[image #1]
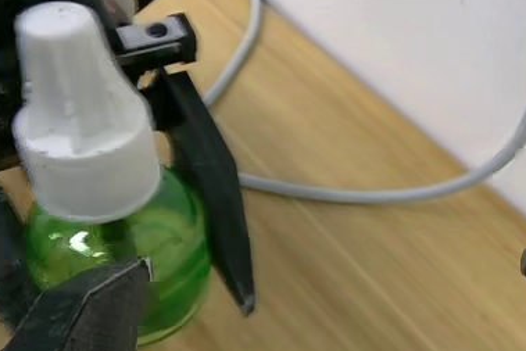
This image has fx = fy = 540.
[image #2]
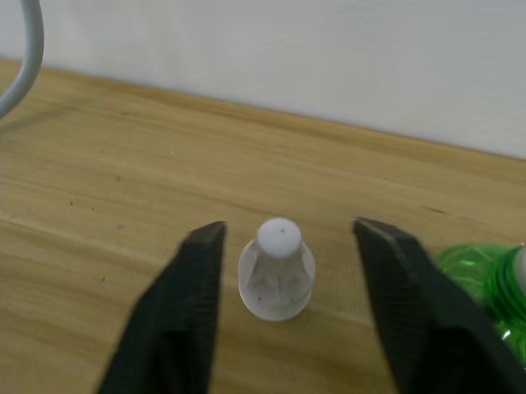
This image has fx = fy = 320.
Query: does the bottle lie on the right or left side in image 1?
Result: left
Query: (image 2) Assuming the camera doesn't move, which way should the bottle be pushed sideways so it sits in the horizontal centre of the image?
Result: left
